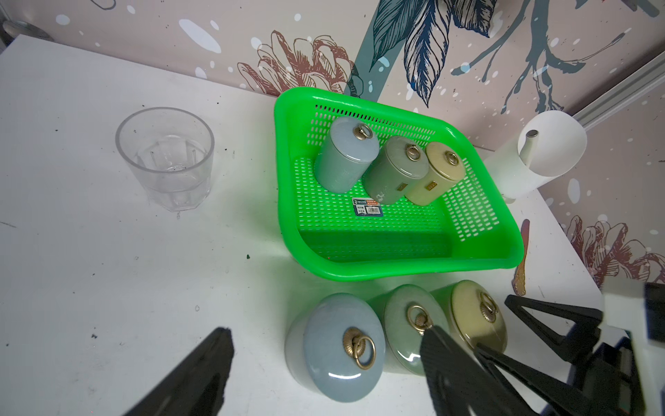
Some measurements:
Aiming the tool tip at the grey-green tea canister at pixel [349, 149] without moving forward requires 1 in right and 0 in up.
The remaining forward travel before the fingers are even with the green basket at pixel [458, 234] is 11 in.
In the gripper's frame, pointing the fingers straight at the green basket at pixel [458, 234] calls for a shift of 9 in right and 6 in down.
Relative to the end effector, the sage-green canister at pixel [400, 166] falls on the right.
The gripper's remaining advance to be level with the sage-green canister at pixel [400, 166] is 10 in.
